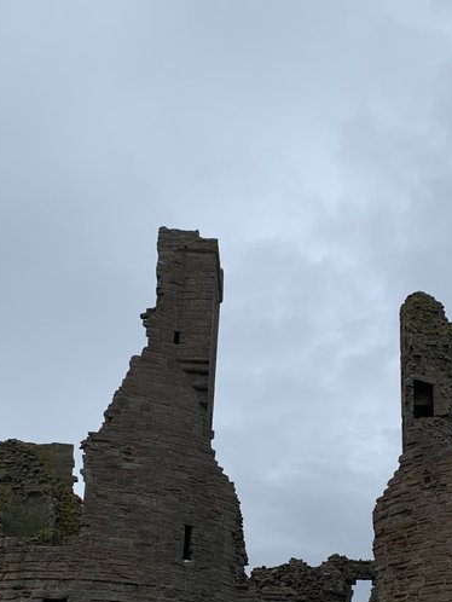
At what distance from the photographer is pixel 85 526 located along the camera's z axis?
95.0ft

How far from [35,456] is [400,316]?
41.2 feet

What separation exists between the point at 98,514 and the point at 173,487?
220 centimetres

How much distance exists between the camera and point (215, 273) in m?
34.5

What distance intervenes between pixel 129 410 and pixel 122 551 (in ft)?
13.1

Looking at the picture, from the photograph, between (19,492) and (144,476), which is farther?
(19,492)

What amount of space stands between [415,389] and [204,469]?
6.19 m

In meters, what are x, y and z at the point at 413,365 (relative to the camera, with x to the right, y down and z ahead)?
(5.17, 1.80, 31.09)

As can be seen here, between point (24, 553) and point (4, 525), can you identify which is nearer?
point (24, 553)

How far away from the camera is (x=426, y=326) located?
31.8 m

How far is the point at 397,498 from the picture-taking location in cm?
2883

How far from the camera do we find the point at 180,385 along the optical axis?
32.0 metres

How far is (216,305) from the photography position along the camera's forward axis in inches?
1369

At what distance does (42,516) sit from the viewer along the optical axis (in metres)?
34.8

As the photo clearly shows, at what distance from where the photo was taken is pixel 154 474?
30056mm

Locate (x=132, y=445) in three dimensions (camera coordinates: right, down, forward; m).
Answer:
(-2.49, 3.87, 30.25)

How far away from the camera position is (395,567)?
2808 cm

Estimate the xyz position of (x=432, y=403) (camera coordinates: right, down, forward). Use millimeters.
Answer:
(5657, 2818, 30890)

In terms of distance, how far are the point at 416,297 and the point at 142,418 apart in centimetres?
853

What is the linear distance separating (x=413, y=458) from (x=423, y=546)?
99.3 inches

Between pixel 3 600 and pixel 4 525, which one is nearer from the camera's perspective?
pixel 3 600
